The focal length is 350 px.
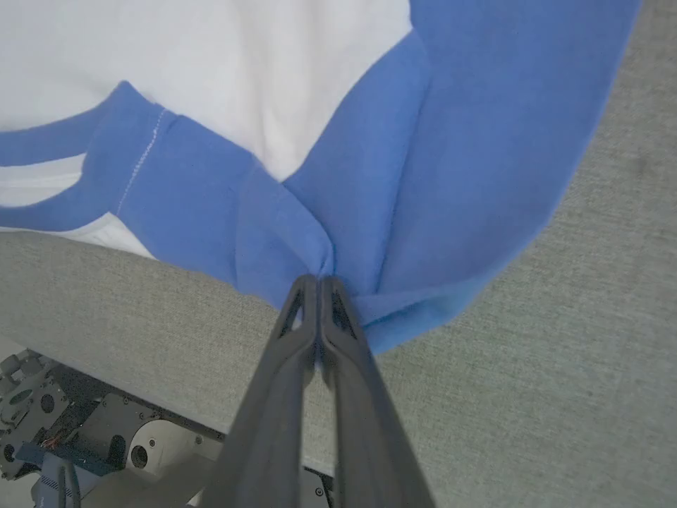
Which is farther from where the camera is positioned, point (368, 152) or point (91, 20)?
point (91, 20)

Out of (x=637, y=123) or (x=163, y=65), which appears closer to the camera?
(x=637, y=123)

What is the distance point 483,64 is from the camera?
12.2cm

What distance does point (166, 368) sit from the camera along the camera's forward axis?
0.17 meters

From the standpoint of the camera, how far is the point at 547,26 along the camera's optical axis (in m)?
0.12

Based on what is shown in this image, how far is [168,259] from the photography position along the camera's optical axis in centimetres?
14.9

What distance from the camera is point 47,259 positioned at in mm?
182

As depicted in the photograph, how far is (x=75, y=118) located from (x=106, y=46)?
39 millimetres

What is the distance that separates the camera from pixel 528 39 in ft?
0.39

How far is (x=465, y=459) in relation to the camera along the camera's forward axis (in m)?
0.13

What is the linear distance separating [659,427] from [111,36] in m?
0.27

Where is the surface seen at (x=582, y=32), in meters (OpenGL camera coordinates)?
(0.079, 0.072, -0.117)

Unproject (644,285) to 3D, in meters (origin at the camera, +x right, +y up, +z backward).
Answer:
(0.098, -0.010, -0.119)

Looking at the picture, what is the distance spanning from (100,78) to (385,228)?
157 mm

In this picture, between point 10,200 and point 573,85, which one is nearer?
point 573,85

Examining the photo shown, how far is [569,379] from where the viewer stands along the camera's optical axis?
126 millimetres

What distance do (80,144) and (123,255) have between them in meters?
0.06

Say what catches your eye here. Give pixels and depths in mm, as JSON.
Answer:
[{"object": "garment", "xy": [290, 225], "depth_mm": 123}]
